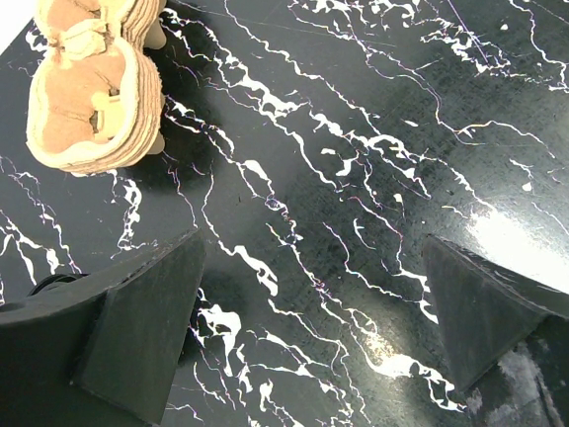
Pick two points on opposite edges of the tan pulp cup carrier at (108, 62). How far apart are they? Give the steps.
True span ≈ 9.5 cm
Edges: (43, 61), (152, 63)
Apparent span = √((152 − 43)² + (63 − 61)²) = 109 px
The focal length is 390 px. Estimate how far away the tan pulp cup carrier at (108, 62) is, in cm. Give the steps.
Depth = focal length × true span / apparent span = 390 × 9.5 / 109 = 34.0 cm
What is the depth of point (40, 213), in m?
0.384
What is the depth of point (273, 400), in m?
0.293
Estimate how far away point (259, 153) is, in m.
0.332
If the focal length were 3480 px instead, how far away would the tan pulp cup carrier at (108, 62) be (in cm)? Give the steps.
Depth = focal length × true span / apparent span = 3480 × 9.5 / 109 = 303.3 cm
